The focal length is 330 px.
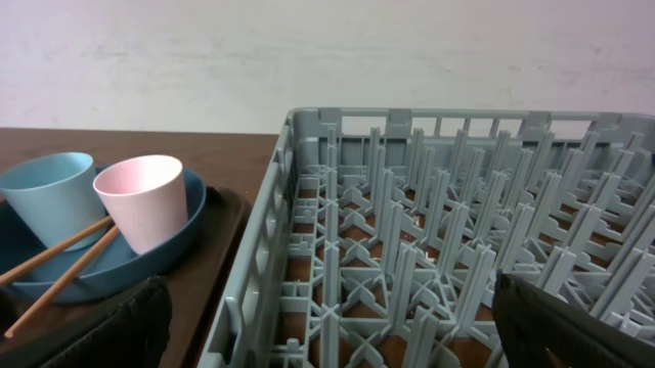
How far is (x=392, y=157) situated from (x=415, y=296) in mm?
220

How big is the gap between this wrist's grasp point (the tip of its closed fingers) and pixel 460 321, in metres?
0.210

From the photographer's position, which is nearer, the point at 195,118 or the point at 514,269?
the point at 514,269

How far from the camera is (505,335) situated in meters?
0.089

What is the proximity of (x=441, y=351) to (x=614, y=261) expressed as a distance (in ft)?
0.730

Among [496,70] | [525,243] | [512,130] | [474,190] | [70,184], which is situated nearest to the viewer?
[70,184]

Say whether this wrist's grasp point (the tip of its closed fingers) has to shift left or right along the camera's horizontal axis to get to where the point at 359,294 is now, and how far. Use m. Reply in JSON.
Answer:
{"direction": "right", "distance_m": 0.031}

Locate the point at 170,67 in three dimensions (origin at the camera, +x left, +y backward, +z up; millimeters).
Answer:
(263, -563, 196)

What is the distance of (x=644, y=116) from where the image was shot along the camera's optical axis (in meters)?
0.406

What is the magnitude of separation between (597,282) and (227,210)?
382 mm

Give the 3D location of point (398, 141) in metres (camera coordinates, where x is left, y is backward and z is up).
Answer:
(-0.099, -0.445, 0.055)

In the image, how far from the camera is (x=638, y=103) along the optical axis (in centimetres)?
54.7

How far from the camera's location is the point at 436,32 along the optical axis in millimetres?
512

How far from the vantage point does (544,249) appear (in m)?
0.344

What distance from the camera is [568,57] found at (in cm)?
51.9

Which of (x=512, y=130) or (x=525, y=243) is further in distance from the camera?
(x=512, y=130)

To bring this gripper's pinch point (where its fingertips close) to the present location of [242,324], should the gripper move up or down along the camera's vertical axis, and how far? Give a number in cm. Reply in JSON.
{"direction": "down", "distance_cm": 4.5}

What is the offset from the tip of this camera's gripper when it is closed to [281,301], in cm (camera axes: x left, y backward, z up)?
(3.5, -18.4, -6.5)

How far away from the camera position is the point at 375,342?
9.79 inches

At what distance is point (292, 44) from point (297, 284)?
397 mm

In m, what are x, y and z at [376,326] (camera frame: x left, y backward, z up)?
(-0.041, -0.260, -0.113)

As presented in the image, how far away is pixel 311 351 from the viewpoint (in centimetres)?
24.5

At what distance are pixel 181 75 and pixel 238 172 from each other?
22.1cm

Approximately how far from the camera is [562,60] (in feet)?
1.712

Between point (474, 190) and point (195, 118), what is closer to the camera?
point (474, 190)

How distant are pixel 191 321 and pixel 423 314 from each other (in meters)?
0.186

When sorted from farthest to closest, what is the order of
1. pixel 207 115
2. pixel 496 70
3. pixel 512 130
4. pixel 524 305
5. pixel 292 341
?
pixel 207 115, pixel 496 70, pixel 512 130, pixel 292 341, pixel 524 305
